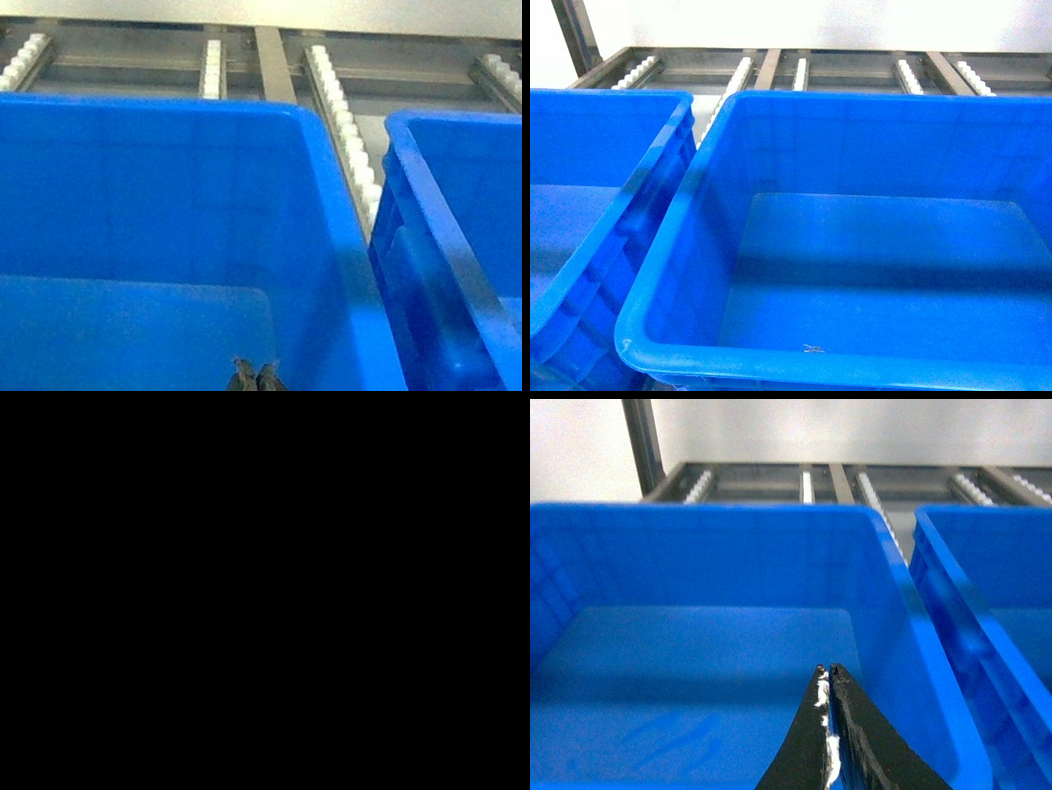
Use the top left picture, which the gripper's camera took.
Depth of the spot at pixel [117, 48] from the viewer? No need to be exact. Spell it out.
One hundred two centimetres

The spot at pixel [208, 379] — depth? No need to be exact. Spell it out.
Forty-one centimetres

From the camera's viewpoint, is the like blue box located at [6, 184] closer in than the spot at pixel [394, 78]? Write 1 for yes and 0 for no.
1

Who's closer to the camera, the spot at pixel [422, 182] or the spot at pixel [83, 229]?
The spot at pixel [422, 182]

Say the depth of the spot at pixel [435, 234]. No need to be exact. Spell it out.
Thirty-two centimetres

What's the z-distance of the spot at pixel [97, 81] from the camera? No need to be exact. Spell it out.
One hundred one centimetres

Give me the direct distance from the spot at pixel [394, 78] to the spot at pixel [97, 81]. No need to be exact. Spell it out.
Fifty centimetres

